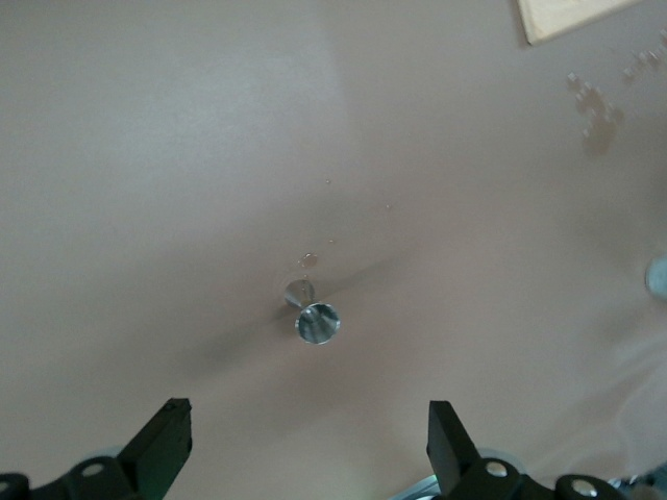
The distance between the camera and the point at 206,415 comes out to 54.8 cm.
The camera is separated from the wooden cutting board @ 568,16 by 55.4 cm.
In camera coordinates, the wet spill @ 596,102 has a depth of 61.5 cm.
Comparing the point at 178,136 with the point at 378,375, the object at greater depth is the point at 378,375.
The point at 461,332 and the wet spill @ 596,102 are 41.2 cm apart.
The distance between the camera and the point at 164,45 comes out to 44.5 cm.
